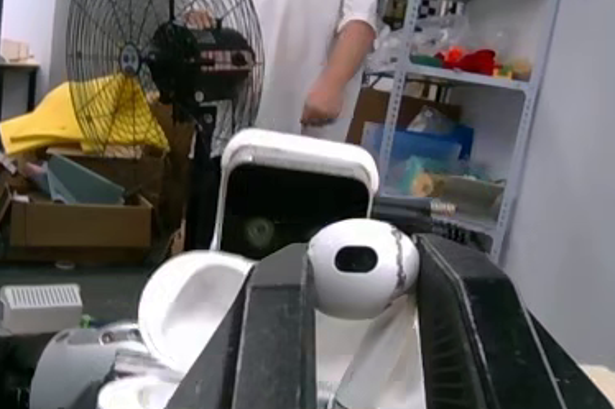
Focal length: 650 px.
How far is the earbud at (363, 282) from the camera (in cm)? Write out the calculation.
Real span ≈ 1.6 cm
Opposite edges: (363, 219), (363, 317)
Apparent span = 317 - 219 = 98 px
Distance from the camera = focal length * real span / apparent span = 650 * 1.6 / 98 = 10.6 cm
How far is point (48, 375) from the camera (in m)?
0.263
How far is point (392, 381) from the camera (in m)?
0.116
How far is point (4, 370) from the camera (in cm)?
27.0
